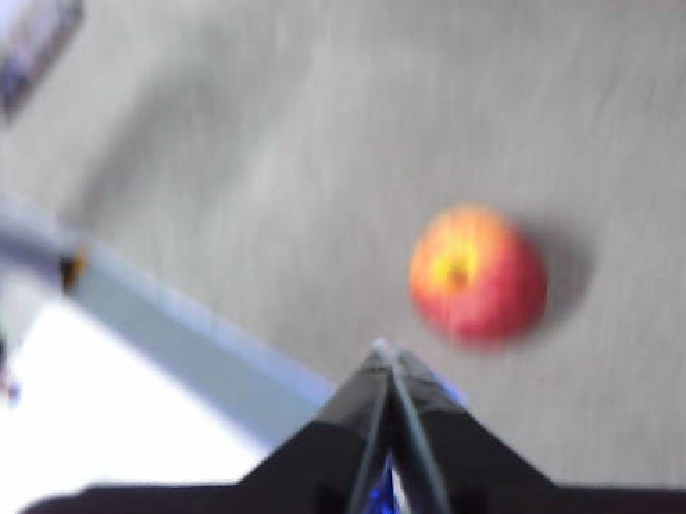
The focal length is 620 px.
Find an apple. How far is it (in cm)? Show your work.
Location: (478, 279)
Opposite edges: (434, 327), (519, 231)
Apparent span = sqrt((519 - 434)^2 + (327 - 231)^2) = 128 px
Physical span: about 6.6 cm
Depth = focal length * physical span / apparent span = 620 * 6.6 / 128 = 32.0 cm
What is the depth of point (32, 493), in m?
0.467
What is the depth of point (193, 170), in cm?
52.9
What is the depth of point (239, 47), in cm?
56.5
